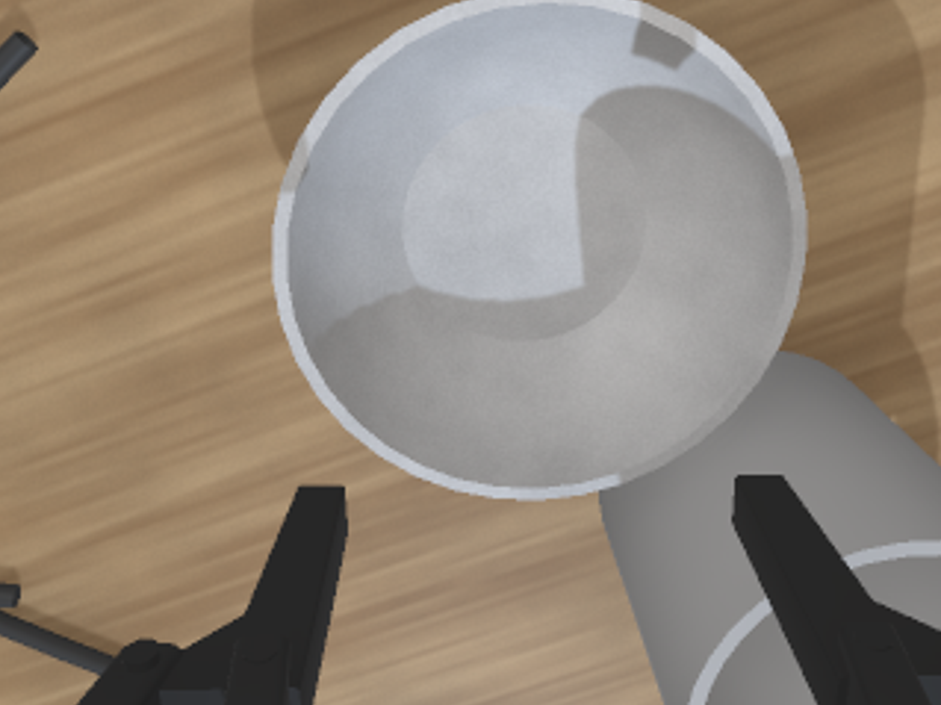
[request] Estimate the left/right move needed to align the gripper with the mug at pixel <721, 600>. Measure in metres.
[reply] 0.034 m right
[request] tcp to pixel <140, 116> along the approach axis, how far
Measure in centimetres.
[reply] approx. 7.5 cm
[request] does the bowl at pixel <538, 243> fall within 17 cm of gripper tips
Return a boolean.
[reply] true
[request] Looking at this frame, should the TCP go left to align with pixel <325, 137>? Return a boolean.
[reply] true
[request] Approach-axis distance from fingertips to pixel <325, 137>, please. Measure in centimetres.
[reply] approx. 4.7 cm
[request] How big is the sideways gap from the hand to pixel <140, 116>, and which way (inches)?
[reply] 3.4 in left
